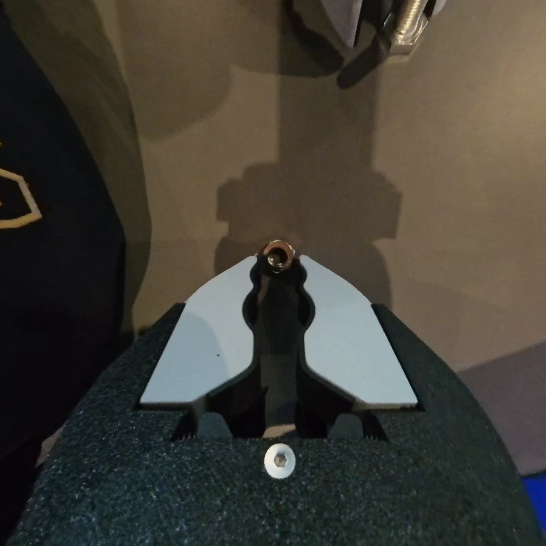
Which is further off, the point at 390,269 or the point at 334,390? the point at 390,269
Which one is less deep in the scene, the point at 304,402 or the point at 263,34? the point at 304,402
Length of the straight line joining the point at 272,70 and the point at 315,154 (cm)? approximately 4.8 centimetres
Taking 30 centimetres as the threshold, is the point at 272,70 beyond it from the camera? no
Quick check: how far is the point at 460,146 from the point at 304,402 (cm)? approximately 13.9 centimetres
